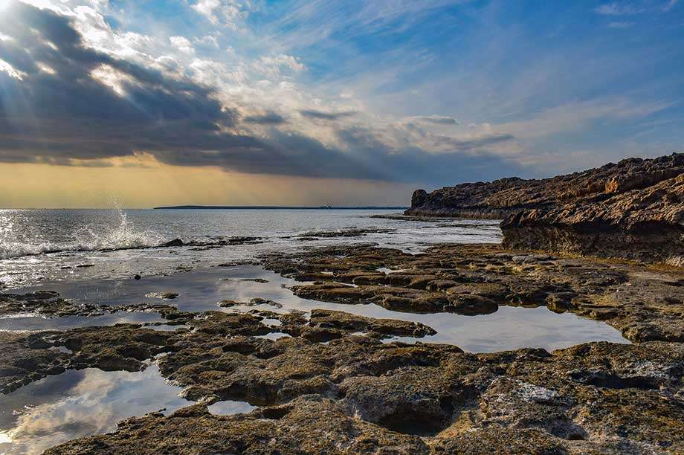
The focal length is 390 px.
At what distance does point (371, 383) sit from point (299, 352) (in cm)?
256

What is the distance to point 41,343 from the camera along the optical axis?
34.6ft

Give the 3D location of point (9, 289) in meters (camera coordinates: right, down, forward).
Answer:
(-16.54, 3.09, 19.45)

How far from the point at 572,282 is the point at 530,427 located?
14.5 metres

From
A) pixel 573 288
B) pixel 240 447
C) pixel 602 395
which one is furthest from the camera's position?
pixel 573 288

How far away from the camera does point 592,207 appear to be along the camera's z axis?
2848 centimetres

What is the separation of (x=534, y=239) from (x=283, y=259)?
21477 mm

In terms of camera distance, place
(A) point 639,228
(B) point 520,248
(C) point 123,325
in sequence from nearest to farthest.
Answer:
1. (C) point 123,325
2. (A) point 639,228
3. (B) point 520,248

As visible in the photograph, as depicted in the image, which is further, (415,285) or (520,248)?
(520,248)

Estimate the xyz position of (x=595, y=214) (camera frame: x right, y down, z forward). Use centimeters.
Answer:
(1766, -91, 2722)

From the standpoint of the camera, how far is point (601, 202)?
2967cm

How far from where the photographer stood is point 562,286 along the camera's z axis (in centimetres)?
1769

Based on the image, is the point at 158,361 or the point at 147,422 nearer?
the point at 147,422

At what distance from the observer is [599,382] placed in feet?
25.0

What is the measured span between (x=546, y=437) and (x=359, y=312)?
9.55 meters

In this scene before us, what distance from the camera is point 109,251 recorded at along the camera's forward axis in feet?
130

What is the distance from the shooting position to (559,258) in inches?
993

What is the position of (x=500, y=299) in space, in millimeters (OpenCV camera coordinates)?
(6567, 2968, 16188)

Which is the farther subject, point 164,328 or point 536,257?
point 536,257

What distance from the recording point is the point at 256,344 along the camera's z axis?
10516 millimetres

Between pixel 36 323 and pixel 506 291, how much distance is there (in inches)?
703

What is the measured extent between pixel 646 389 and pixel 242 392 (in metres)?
7.76

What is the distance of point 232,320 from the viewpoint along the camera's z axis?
41.8ft
